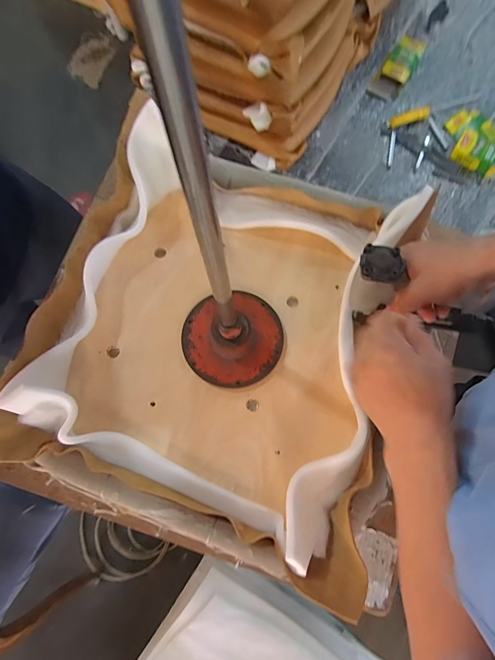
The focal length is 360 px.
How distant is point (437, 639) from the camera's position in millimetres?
229

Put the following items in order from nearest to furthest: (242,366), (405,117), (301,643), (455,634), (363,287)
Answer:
(455,634) → (363,287) → (242,366) → (301,643) → (405,117)

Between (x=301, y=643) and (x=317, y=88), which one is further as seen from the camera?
(x=317, y=88)

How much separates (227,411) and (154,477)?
0.136m

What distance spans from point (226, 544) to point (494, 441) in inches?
13.27

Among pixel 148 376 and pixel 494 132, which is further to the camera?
pixel 494 132

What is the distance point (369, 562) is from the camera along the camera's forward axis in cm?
46.1

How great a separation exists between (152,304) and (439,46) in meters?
1.209

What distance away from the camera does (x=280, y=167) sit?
103.7 cm

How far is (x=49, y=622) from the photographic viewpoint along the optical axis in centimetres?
143.4

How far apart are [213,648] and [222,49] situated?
4.871ft

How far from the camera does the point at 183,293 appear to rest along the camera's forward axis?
1.764 ft

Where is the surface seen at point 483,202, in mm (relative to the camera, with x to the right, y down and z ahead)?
(642, -335, 990)

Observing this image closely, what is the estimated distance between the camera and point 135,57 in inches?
39.85

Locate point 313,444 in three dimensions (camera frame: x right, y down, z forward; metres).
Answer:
(0.093, 0.164, 0.475)

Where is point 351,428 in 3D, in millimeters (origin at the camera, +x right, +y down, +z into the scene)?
(145, 140, 470)

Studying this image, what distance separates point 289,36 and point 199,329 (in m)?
0.690

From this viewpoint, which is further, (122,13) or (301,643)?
(122,13)

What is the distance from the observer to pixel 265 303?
1.773ft

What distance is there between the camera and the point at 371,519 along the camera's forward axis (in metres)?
0.480

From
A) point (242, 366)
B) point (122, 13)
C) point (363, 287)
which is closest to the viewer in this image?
point (363, 287)

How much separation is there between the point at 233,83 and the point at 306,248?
0.601m

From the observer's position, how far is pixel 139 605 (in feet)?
5.373
